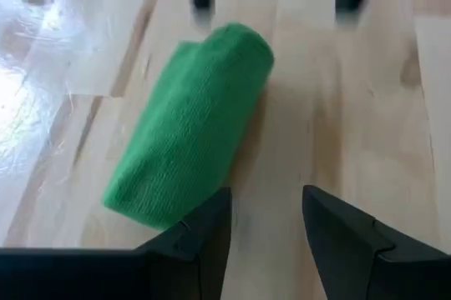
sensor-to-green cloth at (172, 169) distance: 118 mm
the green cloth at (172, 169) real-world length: 107 mm
